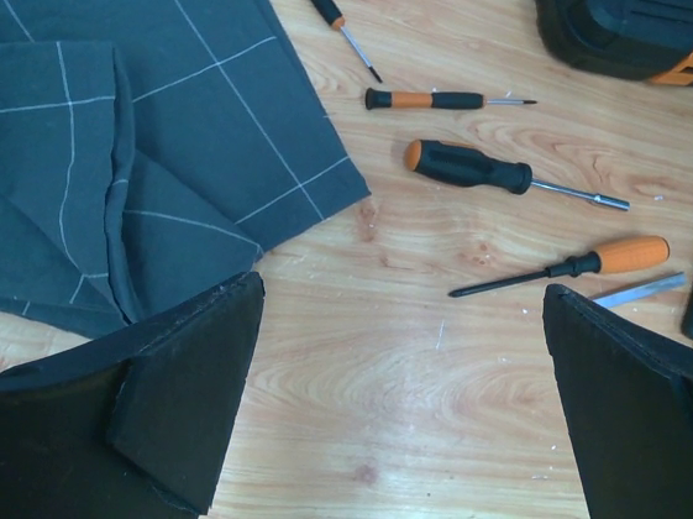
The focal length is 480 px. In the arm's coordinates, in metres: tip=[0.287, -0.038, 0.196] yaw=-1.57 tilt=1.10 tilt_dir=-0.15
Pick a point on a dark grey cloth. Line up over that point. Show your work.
Dark grey cloth: pixel (171, 147)
Going straight down, the gripper lands at: (323, 307)
Gap right in the picture ≈ -0.104 m
Gap up in the picture ≈ 0.094 m
Picture right, in the arm's axes = (cos(yaw), sin(yaw)) = (cos(-1.57), sin(-1.57)) = (0.001, -1.000)
Picture up, in the arm's axes = (-sin(yaw), cos(yaw)) = (1.000, 0.001)
Move = gap right × picture right + gap up × picture up = -0.104 × (0.001, -1.000) + 0.094 × (1.000, 0.001) = (0.094, 0.104) m
New position = tip + move = (0.287, -0.038) + (0.094, 0.104) = (0.381, 0.066) m
Length of the move = √(0.094² + 0.104²) = 0.140 m
Already lined up (within 0.02 m)? 0.140 ≥ 0.02, so no
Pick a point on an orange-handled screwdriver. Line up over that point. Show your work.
Orange-handled screwdriver: pixel (633, 253)
Going straight down, the gripper lands at: (323, 307)
Gap right in the picture ≈ 0.235 m
Gap up in the picture ≈ 0.049 m
Picture right, in the arm's axes = (cos(yaw), sin(yaw)) = (cos(-1.57), sin(-1.57)) = (0.001, -1.000)
Picture up, in the arm's axes = (-sin(yaw), cos(yaw)) = (1.000, 0.001)
Move = gap right × picture right + gap up × picture up = 0.235 × (0.001, -1.000) + 0.049 × (1.000, 0.001) = (0.049, -0.235) m
New position = tip + move = (0.287, -0.038) + (0.049, -0.235) = (0.336, -0.273) m
Length of the move = √(0.049² + (-0.235)²) = 0.240 m
Already lined up (within 0.02 m)? 0.240 ≥ 0.02, so no
